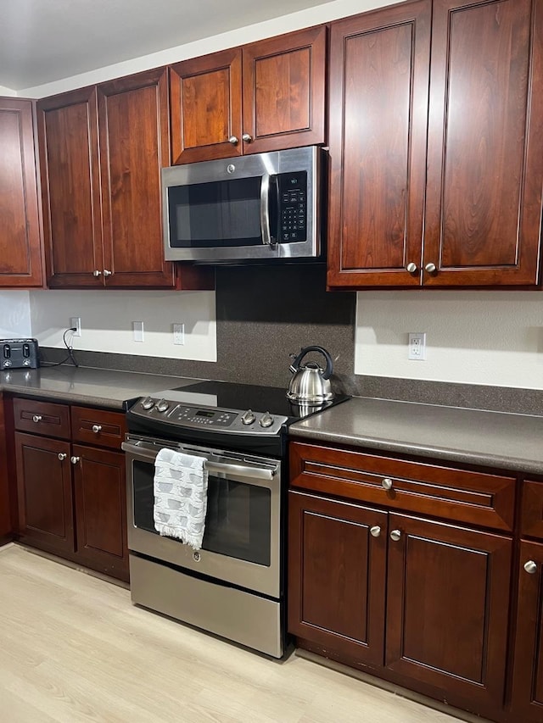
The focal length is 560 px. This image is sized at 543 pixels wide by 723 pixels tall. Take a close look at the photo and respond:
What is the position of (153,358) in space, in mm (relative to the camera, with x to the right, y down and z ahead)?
(-678, -15, 3205)

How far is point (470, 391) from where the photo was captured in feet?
7.34

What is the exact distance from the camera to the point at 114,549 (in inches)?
103

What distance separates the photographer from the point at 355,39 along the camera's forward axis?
2.04 meters

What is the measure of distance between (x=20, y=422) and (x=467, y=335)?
2223 millimetres

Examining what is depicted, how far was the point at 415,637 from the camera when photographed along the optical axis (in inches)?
72.8

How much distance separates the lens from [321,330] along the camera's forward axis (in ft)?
8.38

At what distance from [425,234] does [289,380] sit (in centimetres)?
98

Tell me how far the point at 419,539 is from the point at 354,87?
1615mm

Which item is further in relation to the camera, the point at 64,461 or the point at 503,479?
the point at 64,461

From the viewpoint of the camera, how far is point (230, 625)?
2.22 meters

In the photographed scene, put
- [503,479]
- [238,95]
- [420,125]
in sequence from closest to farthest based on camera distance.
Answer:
[503,479]
[420,125]
[238,95]

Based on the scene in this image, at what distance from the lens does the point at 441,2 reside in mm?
1861

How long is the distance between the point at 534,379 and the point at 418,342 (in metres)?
0.47

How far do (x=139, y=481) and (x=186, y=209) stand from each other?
121 cm

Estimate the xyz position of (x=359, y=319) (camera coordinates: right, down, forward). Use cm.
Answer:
(39, -18, 247)

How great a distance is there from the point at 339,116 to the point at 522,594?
5.70 ft

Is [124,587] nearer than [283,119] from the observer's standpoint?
No

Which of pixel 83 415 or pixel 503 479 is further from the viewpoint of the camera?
pixel 83 415

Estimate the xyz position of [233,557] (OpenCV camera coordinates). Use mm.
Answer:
(-146, 760, 2168)

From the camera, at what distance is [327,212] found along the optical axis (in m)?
2.16

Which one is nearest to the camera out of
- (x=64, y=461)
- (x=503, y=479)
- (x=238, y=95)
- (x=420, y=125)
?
(x=503, y=479)

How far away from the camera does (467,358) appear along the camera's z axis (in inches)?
88.1
